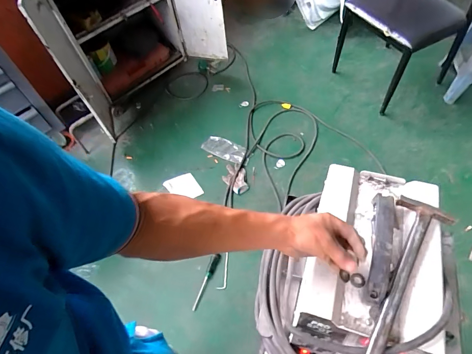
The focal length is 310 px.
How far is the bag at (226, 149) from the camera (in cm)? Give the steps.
Edge pixels: (205, 140), (243, 157)
Actual size: about 22.8 cm
Apparent size = sqrt((243 - 205)^2 + (157 - 140)^2) = 42 px
Distance from the camera = focal length * actual size / apparent size = 310 * 22.8 / 42 = 168.3 cm
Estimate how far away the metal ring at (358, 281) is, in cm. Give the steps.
Edge pixels: (350, 280), (365, 280)
Actual size: about 2.6 cm
Apparent size = 365 - 350 = 15 px
Distance from the camera = focal length * actual size / apparent size = 310 * 2.6 / 15 = 53.7 cm
